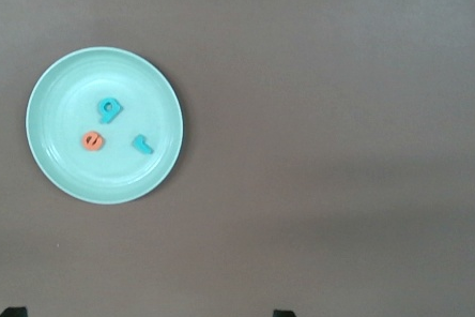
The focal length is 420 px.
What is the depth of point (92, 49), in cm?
49.9
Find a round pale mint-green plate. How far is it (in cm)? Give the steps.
Pixel: (118, 172)
Edges: (48, 69), (160, 181)
Size in pixels = sqrt((160 - 48)**2 + (181 - 69)**2) = 158 px
Physical size ~ 19.7 cm
Distance = focal length * physical size / size in pixels = 420 * 19.7 / 158 = 52.4 cm
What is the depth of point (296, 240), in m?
0.574
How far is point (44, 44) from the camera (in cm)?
52.6
